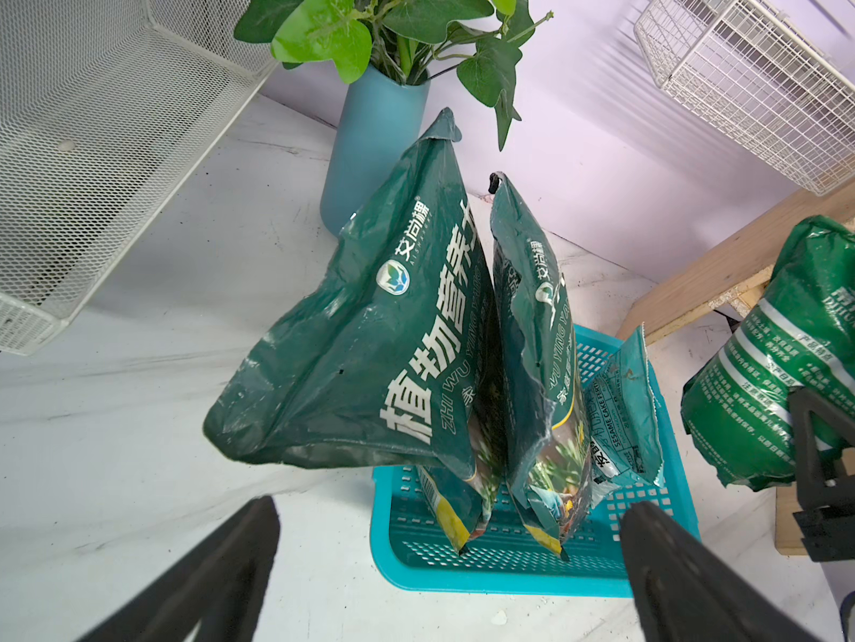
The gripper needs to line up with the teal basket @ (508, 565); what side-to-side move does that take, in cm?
Maybe 4.2 centimeters right.
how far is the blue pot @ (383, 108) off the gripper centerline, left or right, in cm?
Probably 7.1 centimeters left.
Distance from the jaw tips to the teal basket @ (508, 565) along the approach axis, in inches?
About 4.7 inches, forward only.
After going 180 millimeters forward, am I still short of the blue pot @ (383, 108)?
Yes.
